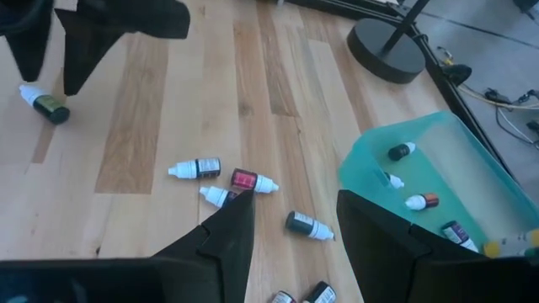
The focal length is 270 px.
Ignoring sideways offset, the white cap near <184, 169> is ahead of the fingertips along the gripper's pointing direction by 141 millimeters.
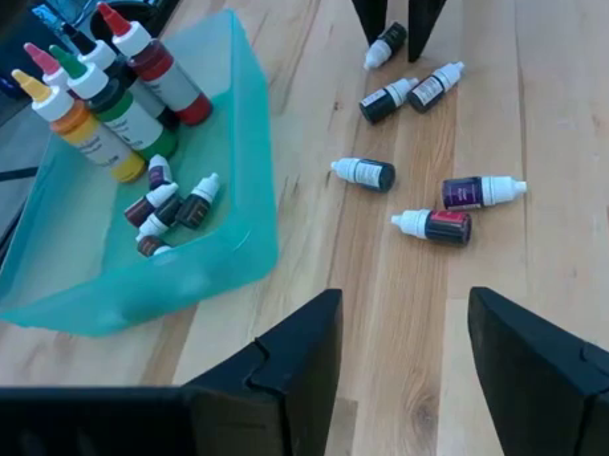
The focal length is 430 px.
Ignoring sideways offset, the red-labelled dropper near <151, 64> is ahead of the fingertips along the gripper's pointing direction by 298 millimeters.
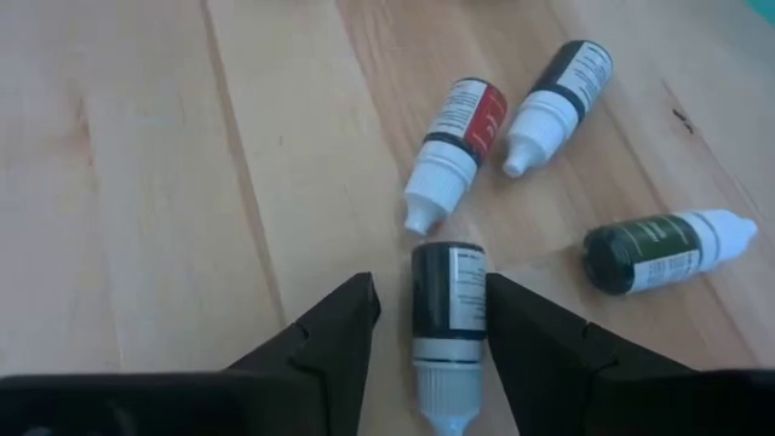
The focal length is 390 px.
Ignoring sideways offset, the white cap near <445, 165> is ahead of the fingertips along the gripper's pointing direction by 6 millimeters.
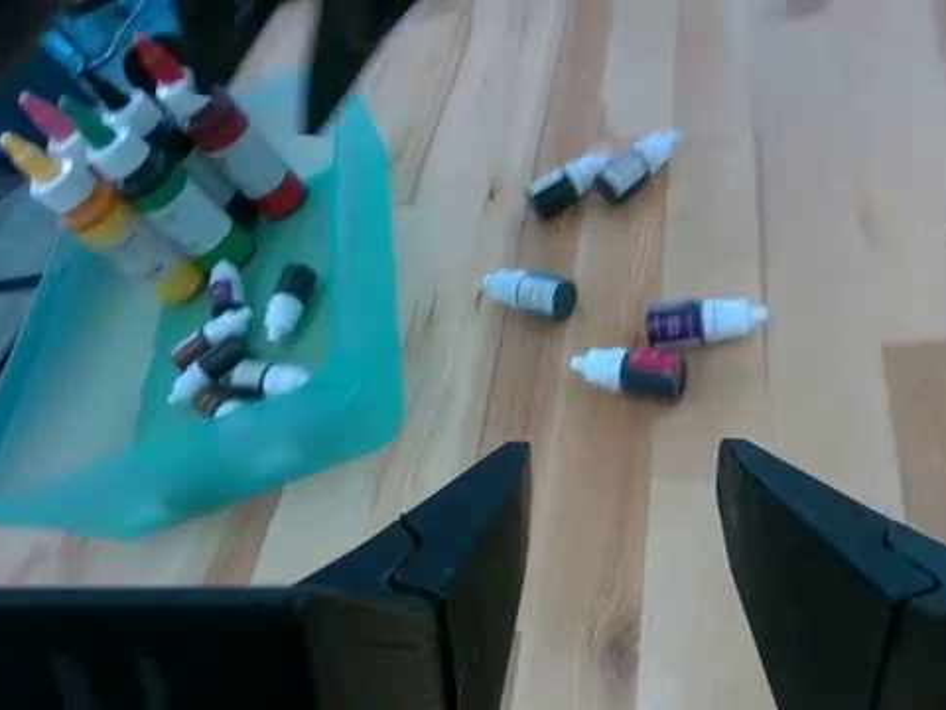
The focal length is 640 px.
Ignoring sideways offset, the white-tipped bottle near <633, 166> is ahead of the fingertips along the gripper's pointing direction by 238 millimeters.
